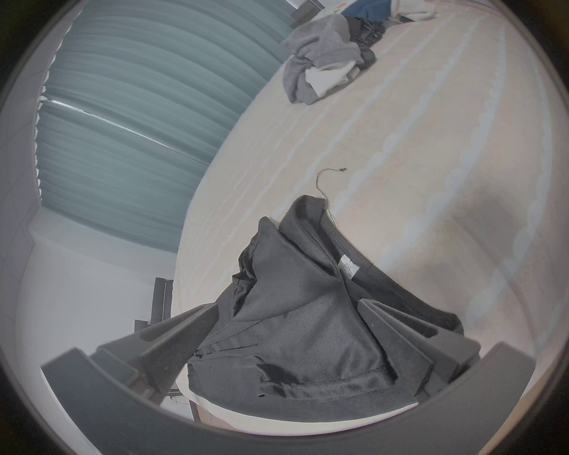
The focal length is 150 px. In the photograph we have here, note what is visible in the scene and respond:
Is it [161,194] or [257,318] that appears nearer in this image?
[257,318]

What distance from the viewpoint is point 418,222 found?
0.101m

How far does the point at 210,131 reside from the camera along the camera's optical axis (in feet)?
4.027

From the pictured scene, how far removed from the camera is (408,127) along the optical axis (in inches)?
4.72

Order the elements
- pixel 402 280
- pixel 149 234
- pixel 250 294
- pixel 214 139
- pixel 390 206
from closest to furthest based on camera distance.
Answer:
pixel 402 280, pixel 390 206, pixel 250 294, pixel 214 139, pixel 149 234

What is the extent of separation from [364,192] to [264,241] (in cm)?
15.3

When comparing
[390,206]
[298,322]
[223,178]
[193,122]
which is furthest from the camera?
[193,122]

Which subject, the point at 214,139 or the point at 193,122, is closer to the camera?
the point at 193,122

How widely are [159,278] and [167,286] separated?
6.91 inches

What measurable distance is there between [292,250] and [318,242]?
0.036 metres

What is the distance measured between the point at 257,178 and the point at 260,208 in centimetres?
9.1

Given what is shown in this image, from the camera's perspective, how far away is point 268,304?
0.593 feet

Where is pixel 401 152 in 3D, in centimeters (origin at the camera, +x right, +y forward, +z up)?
(11.9, 12.2, 7.5)

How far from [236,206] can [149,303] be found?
2357mm

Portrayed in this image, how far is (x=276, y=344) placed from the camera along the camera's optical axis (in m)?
0.155

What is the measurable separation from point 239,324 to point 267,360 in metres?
0.082

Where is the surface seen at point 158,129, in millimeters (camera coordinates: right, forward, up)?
(-1168, 1025, 910)

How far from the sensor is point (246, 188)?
0.365m

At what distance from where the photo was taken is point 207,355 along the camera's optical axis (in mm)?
273

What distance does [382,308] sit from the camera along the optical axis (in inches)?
2.90

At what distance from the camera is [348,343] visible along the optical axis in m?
0.103

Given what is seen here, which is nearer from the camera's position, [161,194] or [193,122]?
[193,122]

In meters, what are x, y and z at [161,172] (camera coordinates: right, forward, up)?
(-1.336, 1.343, 0.597)
